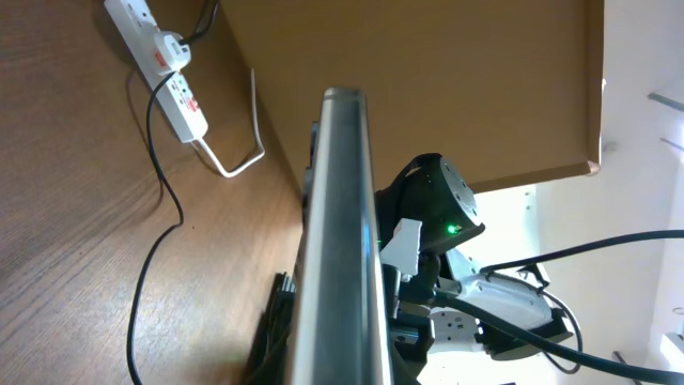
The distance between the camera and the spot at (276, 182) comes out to 34.3 in.
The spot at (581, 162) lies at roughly 34.9 in from the camera.
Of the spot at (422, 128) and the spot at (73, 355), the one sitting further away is the spot at (422, 128).
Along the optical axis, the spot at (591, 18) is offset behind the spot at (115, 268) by 13.7 in.
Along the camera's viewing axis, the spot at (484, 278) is 14.7 in out.
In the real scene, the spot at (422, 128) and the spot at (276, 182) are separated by 15.6 in, point to point.
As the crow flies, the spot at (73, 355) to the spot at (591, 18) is 39.2 in.
